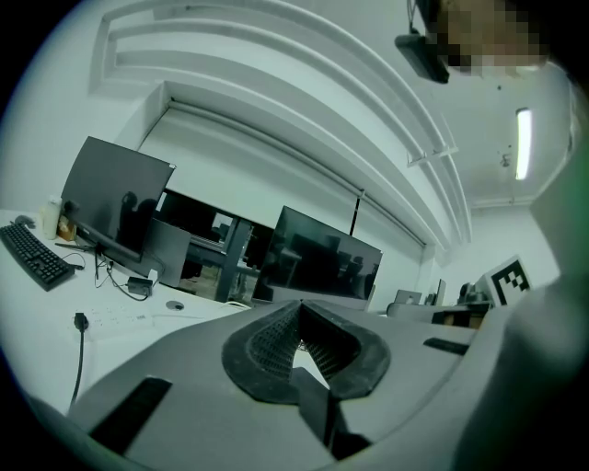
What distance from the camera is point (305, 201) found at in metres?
0.953

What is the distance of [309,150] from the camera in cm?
87.3

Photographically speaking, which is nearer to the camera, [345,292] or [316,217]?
[345,292]

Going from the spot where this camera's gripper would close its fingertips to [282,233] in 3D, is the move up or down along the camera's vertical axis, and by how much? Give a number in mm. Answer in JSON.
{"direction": "up", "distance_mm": 57}

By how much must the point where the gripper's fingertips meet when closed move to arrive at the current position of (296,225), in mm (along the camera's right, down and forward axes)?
(-6, -83, 377)

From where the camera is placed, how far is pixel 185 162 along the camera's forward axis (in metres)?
0.639

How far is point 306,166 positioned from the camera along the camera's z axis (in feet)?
3.119

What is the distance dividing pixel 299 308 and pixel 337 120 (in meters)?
1.062

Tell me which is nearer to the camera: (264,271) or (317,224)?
(264,271)

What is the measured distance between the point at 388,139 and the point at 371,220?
0.720 metres

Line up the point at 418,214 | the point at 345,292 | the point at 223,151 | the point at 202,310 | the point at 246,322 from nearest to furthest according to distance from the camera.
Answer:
the point at 246,322, the point at 202,310, the point at 345,292, the point at 223,151, the point at 418,214

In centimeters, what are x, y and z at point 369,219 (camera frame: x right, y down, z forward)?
(69.5, -14.0, 121.9)

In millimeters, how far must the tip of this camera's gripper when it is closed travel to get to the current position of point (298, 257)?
386

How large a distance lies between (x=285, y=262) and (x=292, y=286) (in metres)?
0.097

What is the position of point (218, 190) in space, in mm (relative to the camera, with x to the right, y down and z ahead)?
(-454, -254, 730)

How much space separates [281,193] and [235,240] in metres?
0.419

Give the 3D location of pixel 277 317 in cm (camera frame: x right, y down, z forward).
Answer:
(-1.1, 5.1, 7.7)

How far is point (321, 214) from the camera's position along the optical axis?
1009 millimetres

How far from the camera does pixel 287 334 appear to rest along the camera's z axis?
0.276ft

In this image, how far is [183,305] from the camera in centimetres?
37.4

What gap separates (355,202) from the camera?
1.150 meters

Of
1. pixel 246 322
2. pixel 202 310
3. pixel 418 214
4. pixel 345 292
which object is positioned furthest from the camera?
pixel 418 214

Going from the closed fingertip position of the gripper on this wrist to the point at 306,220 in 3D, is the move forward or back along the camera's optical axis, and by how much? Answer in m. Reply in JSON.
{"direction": "forward", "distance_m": 0.390}

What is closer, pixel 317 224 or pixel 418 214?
pixel 317 224

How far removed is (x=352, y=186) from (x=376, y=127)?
492 millimetres

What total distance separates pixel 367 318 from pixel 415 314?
0.133 m

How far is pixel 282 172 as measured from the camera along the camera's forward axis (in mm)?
881
